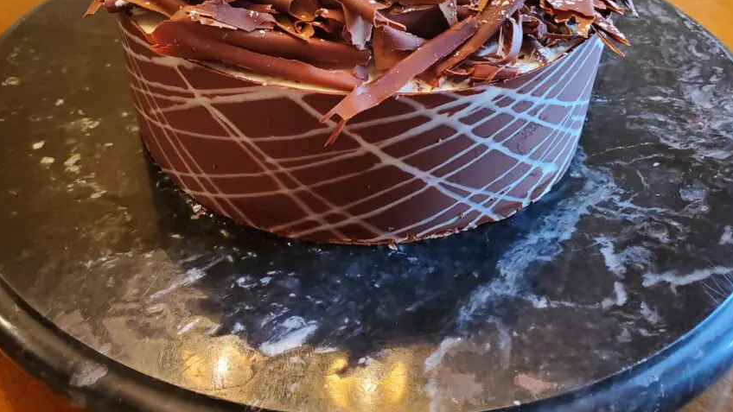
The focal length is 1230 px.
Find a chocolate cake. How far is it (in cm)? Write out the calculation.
Position in the image: (361, 31)
Edge pixels: (92, 9), (622, 35)
Apparent size = √((622 - 92)² + (35 - 9)²) = 531 px
True size ≈ 22.5 cm
Distance from the camera = focal length · true size / apparent size = 1230 · 22.5 / 531 = 52.1 cm
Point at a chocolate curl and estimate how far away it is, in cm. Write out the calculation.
Position in the image: (243, 58)
Edge pixels: (150, 33), (356, 86)
Apparent size = √((356 - 150)² + (86 - 33)²) = 213 px
True size ≈ 8.5 cm
Distance from the camera = focal length · true size / apparent size = 1230 · 8.5 / 213 = 49.1 cm
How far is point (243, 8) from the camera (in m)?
0.502
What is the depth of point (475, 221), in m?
0.538
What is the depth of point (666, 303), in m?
0.495
